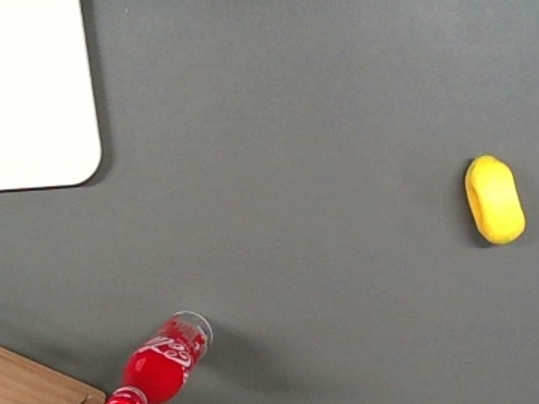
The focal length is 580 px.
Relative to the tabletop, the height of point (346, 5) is 0 cm.
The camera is 59 cm above the tabletop.
